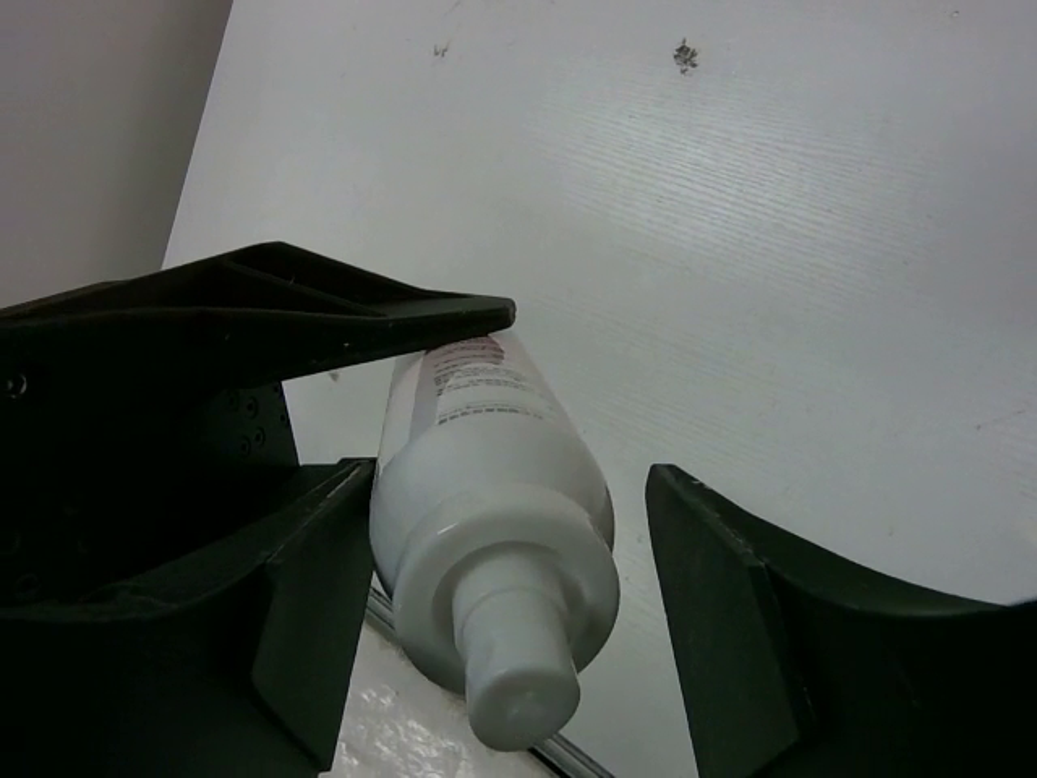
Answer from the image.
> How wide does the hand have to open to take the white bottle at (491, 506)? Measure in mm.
~41 millimetres
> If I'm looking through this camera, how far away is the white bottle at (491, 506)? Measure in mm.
~91 millimetres
